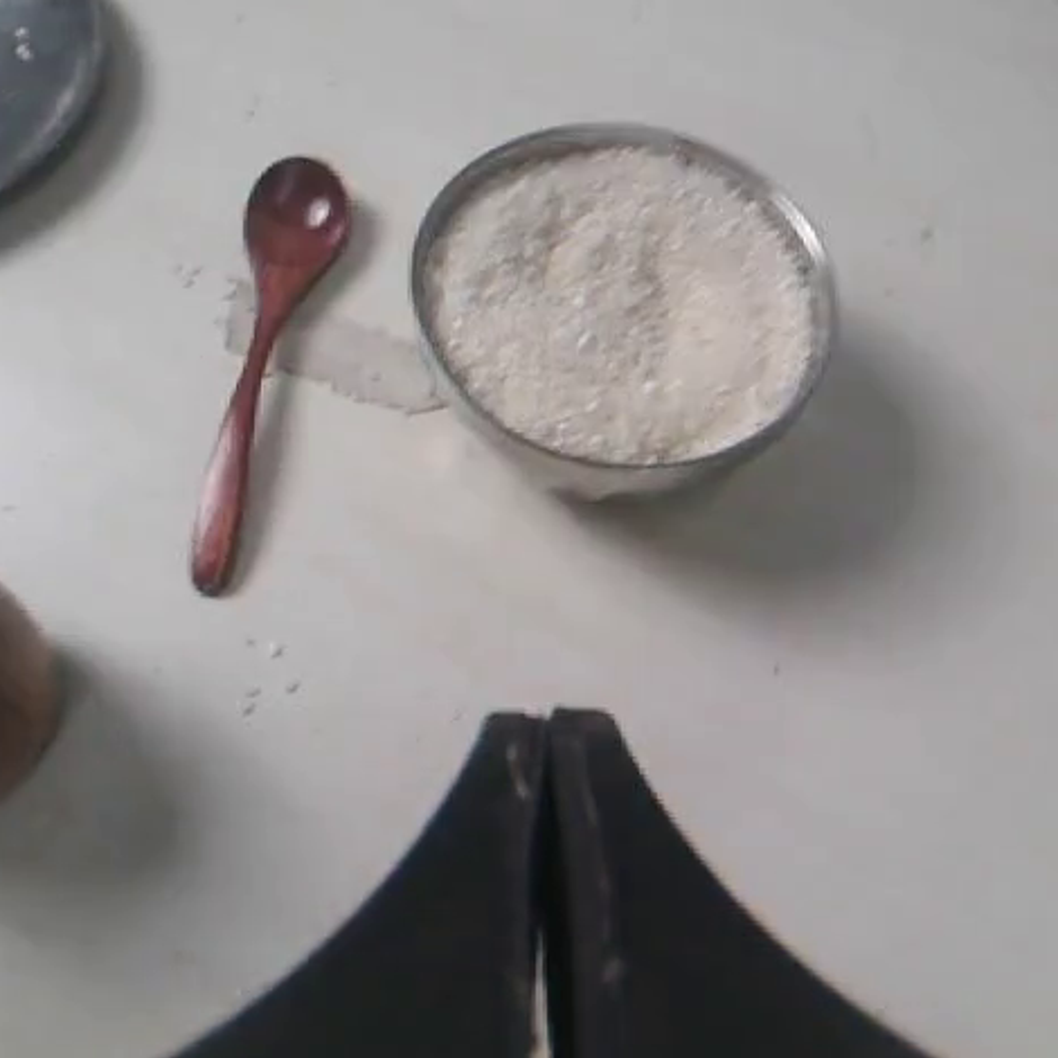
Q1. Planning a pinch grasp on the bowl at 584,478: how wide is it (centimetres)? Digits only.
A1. 13.6

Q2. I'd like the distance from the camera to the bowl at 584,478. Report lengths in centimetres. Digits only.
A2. 33.3

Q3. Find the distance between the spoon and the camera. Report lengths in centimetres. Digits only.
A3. 43.2

